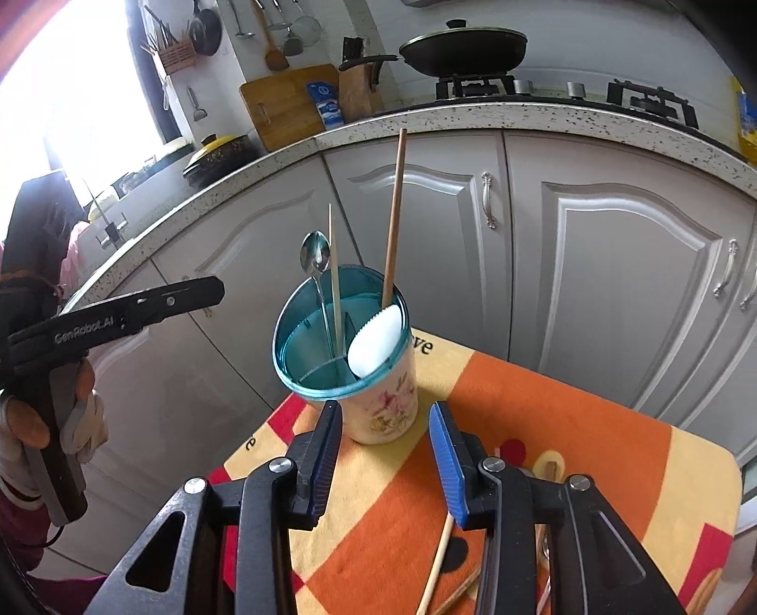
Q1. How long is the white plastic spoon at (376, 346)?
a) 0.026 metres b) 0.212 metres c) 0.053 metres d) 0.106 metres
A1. c) 0.053 metres

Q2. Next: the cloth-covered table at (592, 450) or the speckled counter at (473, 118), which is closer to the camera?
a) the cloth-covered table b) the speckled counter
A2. a) the cloth-covered table

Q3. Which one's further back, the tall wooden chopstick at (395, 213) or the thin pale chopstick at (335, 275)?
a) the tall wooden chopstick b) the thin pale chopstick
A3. b) the thin pale chopstick

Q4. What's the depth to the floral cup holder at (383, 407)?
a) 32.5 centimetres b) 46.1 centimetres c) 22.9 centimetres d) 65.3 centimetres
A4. c) 22.9 centimetres

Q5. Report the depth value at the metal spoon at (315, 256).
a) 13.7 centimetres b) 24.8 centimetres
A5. b) 24.8 centimetres

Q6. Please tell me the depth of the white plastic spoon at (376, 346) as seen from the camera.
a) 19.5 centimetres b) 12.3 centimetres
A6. a) 19.5 centimetres

